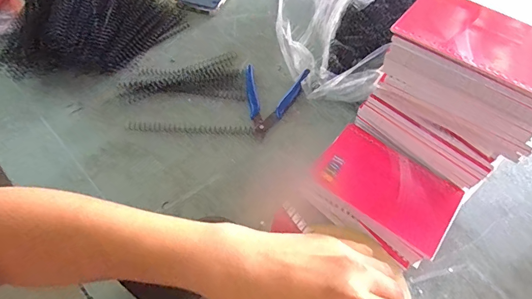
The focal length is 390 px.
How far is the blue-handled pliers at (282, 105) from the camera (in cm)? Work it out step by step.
Edge pixels: (309, 72), (251, 134)
True span across the view ≈ 11.1 cm
Span in pixels = √((309 − 251)² + (134 − 72)²) = 85 px
Distance = focal length × true span ÷ span in pixels = 390 × 11.1 ÷ 85 = 50.9 cm
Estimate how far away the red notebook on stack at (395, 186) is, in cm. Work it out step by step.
Edge pixels: (318, 159), (445, 235)
True span across the view ≈ 14.2 cm
Span in pixels = √((445 − 318)² + (235 − 159)²) = 148 px
Distance = focal length × true span ÷ span in pixels = 390 × 14.2 ÷ 148 = 37.4 cm
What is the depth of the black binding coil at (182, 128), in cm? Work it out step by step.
Edge pixels: (127, 127), (253, 131)
True span across the view ≈ 16.0 cm
Span in pixels = √((253 − 127)² + (131 − 127)²) = 126 px
Distance = focal length × true span ÷ span in pixels = 390 × 16.0 ÷ 126 = 49.5 cm
